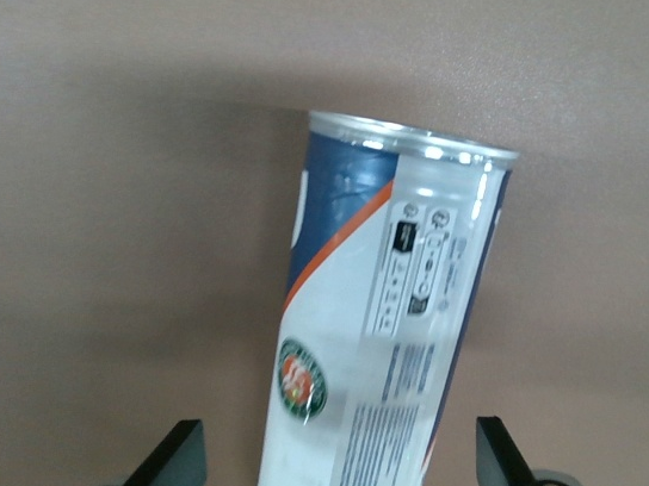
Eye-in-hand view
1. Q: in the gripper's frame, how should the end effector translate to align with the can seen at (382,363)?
1.4 centimeters to the right / 2.8 centimeters up
